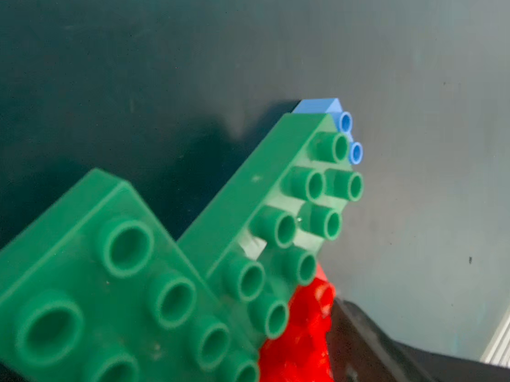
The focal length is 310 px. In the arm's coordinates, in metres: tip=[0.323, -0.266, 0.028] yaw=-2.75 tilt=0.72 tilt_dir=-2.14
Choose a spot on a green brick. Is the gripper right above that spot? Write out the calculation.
Green brick: pixel (282, 200)
Going straight down, the gripper lands at: (216, 320)
Gap right in the picture ≈ 0.015 m
Gap up in the picture ≈ 0.036 m
Picture right, in the arm's axes = (cos(yaw), sin(yaw)) = (cos(-2.75), sin(-2.75)) = (-0.924, -0.382)
Picture up, in the arm's axes = (-sin(yaw), cos(yaw)) = (0.382, -0.924)
Move = gap right · picture right + gap up · picture up = 0.015 · (-0.924, -0.382) + 0.036 · (0.382, -0.924) = (0.000, -0.039) m
Goal = tip + move = (0.323, -0.266) + (0.000, -0.039) = (0.323, -0.305) m
Length of the move = √(0.000² + (-0.039)²) = 0.039 m
Lined up (within 0.02 m)? 0.039 ≥ 0.02, so no
